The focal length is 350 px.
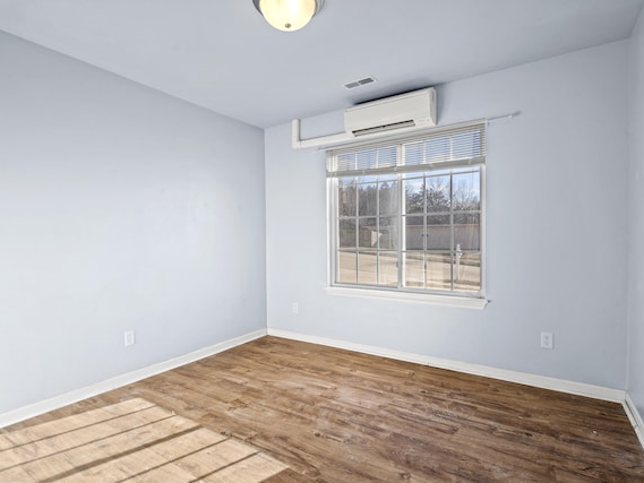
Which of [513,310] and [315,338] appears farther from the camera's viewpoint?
[315,338]

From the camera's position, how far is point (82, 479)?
5.76ft

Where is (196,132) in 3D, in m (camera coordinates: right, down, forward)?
(-1.29, -1.11, 3.55)

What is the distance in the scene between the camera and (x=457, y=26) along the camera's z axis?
7.62 ft

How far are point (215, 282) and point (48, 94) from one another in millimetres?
2164

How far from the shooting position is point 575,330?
9.07 ft

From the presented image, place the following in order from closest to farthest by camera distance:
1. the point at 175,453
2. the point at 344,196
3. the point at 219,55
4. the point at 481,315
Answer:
the point at 175,453 < the point at 219,55 < the point at 481,315 < the point at 344,196

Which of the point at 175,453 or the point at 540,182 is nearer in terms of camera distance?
the point at 175,453

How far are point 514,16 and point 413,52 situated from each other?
2.14 feet

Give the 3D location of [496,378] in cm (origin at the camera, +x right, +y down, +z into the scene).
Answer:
(147, 116, 305)

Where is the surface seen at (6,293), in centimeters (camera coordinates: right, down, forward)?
(-209, 34, 224)

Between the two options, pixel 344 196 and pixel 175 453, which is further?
pixel 344 196

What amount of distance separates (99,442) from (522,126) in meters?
3.75

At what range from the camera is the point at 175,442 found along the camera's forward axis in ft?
6.88

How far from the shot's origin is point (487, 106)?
3043 mm

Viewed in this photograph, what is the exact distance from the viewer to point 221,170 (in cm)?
384

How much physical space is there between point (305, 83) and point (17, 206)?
7.80 ft

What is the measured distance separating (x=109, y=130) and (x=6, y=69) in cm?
71

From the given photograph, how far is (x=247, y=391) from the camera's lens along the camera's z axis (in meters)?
2.81

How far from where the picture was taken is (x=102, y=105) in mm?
2767

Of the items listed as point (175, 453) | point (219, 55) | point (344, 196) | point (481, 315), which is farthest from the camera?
point (344, 196)

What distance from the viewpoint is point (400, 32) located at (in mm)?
2364

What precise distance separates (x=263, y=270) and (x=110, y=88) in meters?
2.47
